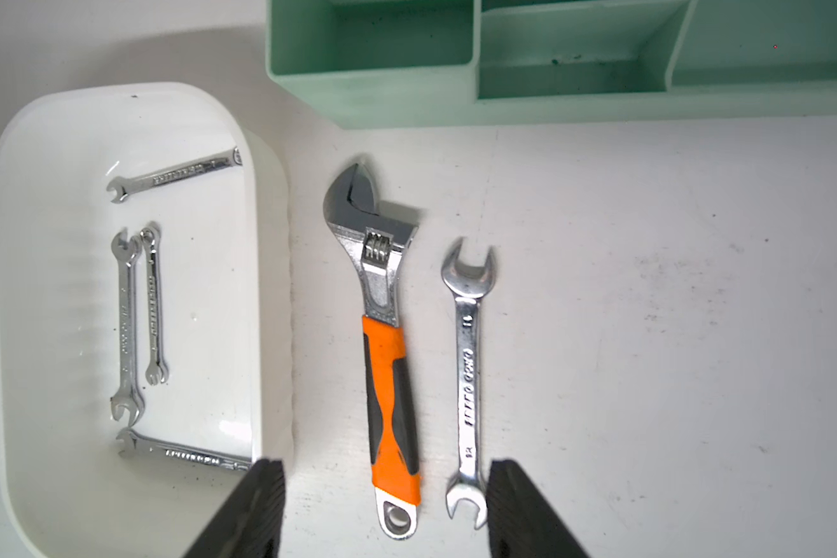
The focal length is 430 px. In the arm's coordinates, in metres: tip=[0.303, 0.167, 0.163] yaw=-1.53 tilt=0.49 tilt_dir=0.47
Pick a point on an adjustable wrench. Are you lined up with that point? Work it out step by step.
Adjustable wrench: pixel (375, 237)
Going straight down, the gripper lands at: (434, 329)
Error right in the image ~ -0.032 m
Error up in the image ~ 0.049 m
Image right, in the arm's axes = (cos(yaw), sin(yaw)) = (cos(-1.53), sin(-1.53)) = (0.041, -0.999)
Image up, in the arm's axes = (-sin(yaw), cos(yaw)) = (0.999, 0.041)
Move = error right * image right + error up * image up = -0.032 * (0.041, -0.999) + 0.049 * (0.999, 0.041) = (0.048, 0.034) m
Goal = tip + move = (0.303, 0.167) + (0.048, 0.034) = (0.351, 0.201) m
Length of the move = sqrt(0.048**2 + 0.034**2) = 0.059 m
Lined up (within 0.02 m)? 0.059 >= 0.02, so no
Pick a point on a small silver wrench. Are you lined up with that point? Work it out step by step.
Small silver wrench: pixel (151, 235)
Going straight down, the gripper lands at: (434, 329)
Error right in the image ~ -0.187 m
Error up in the image ~ 0.050 m
Image right, in the arm's axes = (cos(yaw), sin(yaw)) = (cos(-1.53), sin(-1.53)) = (0.041, -0.999)
Image up, in the arm's axes = (-sin(yaw), cos(yaw)) = (0.999, 0.041)
Move = error right * image right + error up * image up = -0.187 * (0.041, -0.999) + 0.050 * (0.999, 0.041) = (0.042, 0.189) m
Goal = tip + move = (0.303, 0.167) + (0.042, 0.189) = (0.345, 0.356) m
Length of the move = sqrt(0.042**2 + 0.189**2) = 0.194 m
Lined up (within 0.02 m)? 0.194 >= 0.02, so no
